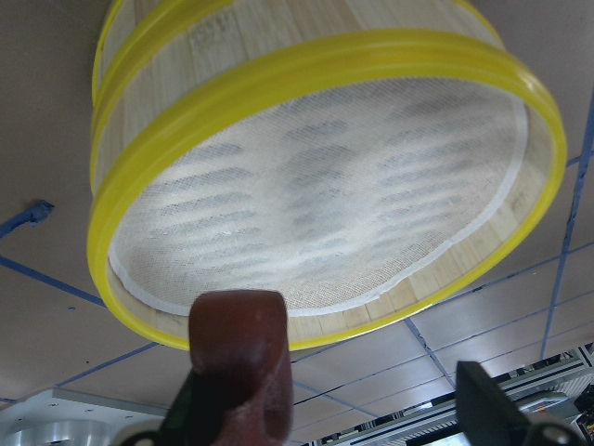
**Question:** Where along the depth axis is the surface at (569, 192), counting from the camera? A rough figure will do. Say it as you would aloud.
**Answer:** eighteen inches

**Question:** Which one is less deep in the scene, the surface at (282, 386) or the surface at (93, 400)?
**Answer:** the surface at (282, 386)

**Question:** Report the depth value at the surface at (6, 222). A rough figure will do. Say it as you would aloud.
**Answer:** twelve inches

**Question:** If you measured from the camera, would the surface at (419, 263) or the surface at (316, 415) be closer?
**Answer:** the surface at (419, 263)

